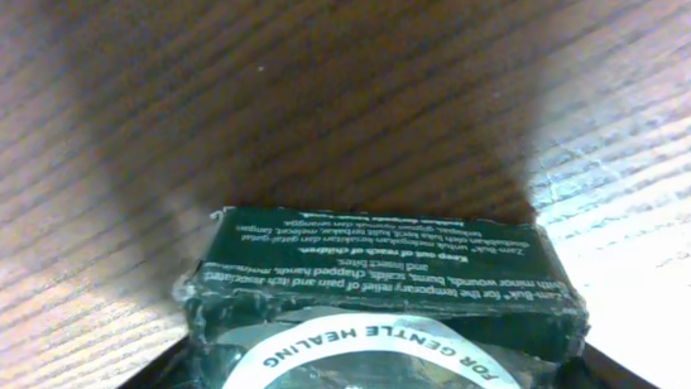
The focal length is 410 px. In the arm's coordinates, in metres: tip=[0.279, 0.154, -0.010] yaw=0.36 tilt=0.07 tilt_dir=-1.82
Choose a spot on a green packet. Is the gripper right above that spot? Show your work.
Green packet: pixel (392, 322)
Going straight down, the gripper lands at: (358, 337)
Error right in the image ≈ 0.006 m
Error up in the image ≈ 0.031 m
Image right, in the arm's axes = (cos(yaw), sin(yaw)) = (cos(0.36), sin(0.36)) = (0.936, 0.352)
Image up, in the arm's axes = (-sin(yaw), cos(yaw)) = (-0.352, 0.936)
Move = error right × image right + error up × image up = 0.006 × (0.936, 0.352) + 0.031 × (-0.352, 0.936) = (-0.005, 0.031) m
Target = tip + move = (0.279, 0.154) + (-0.005, 0.031) = (0.274, 0.185) m
Length of the move = √((-0.005)² + 0.031²) = 0.031 m
Lined up (within 0.02 m)? 0.031 ≥ 0.02, so no
